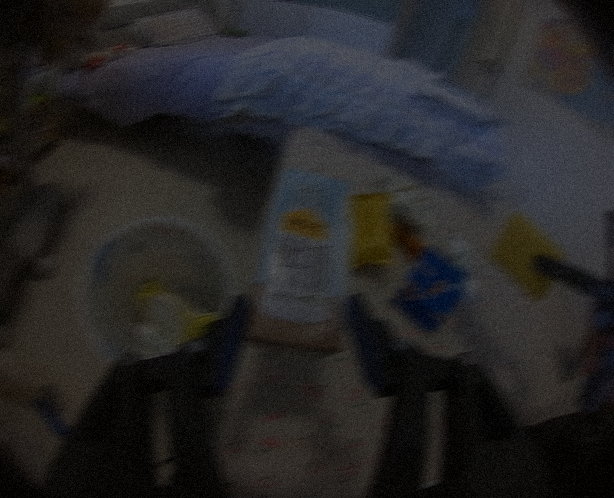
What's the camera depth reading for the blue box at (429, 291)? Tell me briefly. Maybe 23.9 centimetres.
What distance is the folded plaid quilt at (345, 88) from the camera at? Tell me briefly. The depth is 40.8 centimetres.
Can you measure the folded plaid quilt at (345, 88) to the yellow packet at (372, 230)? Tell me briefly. Around 33.3 centimetres.
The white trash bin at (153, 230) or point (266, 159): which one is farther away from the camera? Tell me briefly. It's point (266, 159).
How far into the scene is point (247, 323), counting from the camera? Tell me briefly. About 10.6 centimetres.
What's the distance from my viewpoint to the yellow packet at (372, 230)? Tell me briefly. The yellow packet at (372, 230) sits about 27.1 centimetres away.
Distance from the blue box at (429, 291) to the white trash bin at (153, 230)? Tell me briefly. It's about 34.5 centimetres.
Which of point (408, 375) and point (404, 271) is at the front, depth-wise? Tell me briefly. Point (408, 375).
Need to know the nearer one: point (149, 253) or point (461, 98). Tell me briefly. Point (149, 253) is closer to the camera.
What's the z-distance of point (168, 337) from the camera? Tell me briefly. It's about 29.1 centimetres away.
